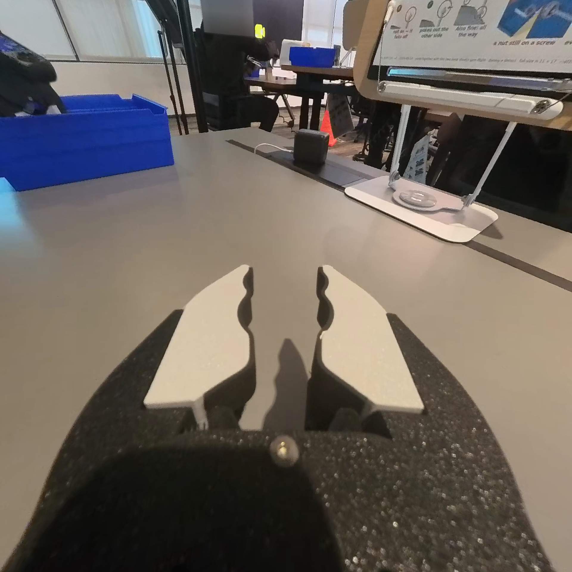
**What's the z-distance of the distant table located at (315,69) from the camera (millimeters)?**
1712

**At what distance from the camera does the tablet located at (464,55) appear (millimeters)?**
286

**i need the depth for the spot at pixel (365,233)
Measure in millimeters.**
354

